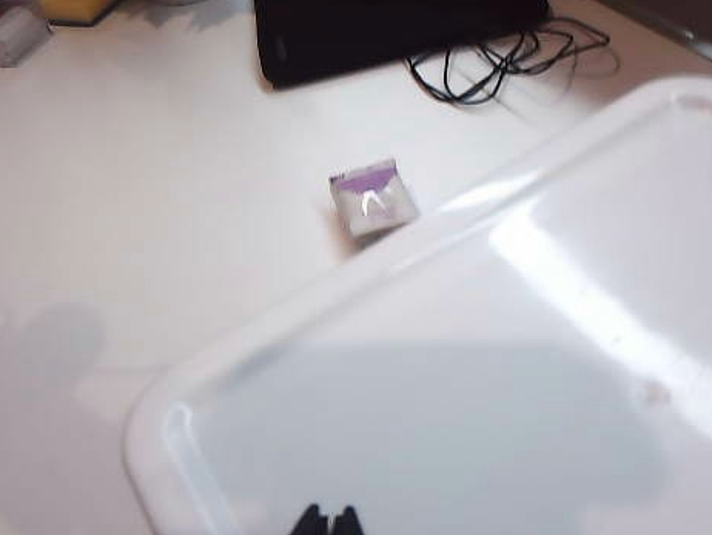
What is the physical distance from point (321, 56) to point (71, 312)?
0.330 metres

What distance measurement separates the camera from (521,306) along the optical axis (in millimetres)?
148

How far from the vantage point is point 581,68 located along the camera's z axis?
61.2cm

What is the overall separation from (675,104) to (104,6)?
846 mm

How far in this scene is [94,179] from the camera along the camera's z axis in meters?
0.647

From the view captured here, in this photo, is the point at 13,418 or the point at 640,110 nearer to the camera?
the point at 640,110

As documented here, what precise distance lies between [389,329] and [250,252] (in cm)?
40.3

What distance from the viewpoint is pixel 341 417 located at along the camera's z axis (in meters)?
0.137

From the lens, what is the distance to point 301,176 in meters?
0.591

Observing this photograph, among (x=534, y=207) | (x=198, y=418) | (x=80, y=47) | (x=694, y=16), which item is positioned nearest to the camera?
(x=198, y=418)

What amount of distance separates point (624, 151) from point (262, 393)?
0.343 ft

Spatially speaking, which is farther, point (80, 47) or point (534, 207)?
point (80, 47)

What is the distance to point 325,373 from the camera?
0.143 metres

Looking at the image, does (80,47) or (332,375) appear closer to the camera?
(332,375)

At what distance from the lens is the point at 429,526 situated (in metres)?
0.121

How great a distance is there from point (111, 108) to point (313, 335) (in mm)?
649

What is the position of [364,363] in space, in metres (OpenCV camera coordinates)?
(0.002, 0.020, 0.144)

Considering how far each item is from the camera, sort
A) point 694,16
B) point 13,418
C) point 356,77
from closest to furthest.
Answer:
point 13,418, point 694,16, point 356,77

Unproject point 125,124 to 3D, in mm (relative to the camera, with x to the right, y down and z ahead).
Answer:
(-224, -140, 701)

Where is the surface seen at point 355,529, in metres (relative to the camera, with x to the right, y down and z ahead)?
(0.000, 0.034, 0.090)

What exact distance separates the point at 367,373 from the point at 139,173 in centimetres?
54.3

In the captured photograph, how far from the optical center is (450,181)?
54.8cm

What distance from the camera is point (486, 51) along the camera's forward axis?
2.161 feet
